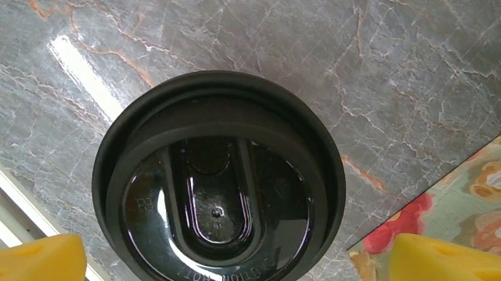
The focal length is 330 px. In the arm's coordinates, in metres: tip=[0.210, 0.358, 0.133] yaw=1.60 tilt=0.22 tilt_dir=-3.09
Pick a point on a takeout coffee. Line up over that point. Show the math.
Takeout coffee: at (219, 186)
Where the gripper would land: (237, 221)
Error right in the image ≈ -0.007 m
Error up in the image ≈ 0.011 m
Image right, in the arm's axes = (cos(yaw), sin(yaw)) = (cos(1.60), sin(1.60)) = (-0.029, 1.000)
Image up, in the arm's axes = (-sin(yaw), cos(yaw)) = (-1.000, -0.029)
Move = error right * image right + error up * image up = -0.007 * (-0.029, 1.000) + 0.011 * (-1.000, -0.029) = (-0.011, -0.007) m
Target = tip + move = (0.210, 0.358) + (-0.011, -0.007) = (0.199, 0.351) m
Length of the move = sqrt((-0.011)^2 + (-0.007)^2) = 0.013 m
Lined up to begin with (within 0.02 m)? 0.013 < 0.02, so yes
